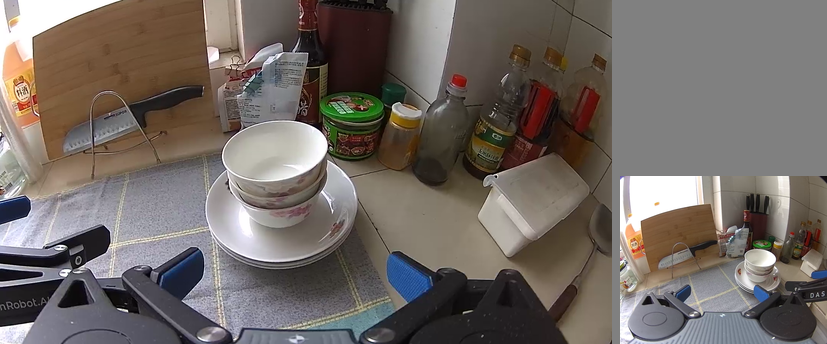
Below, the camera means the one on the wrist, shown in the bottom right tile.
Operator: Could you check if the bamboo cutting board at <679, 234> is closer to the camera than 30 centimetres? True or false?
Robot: False.
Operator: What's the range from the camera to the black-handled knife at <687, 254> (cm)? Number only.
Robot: 40.2
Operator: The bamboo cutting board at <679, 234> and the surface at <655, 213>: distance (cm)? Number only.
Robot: 25.6
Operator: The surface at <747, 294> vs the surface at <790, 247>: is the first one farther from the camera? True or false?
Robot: False.
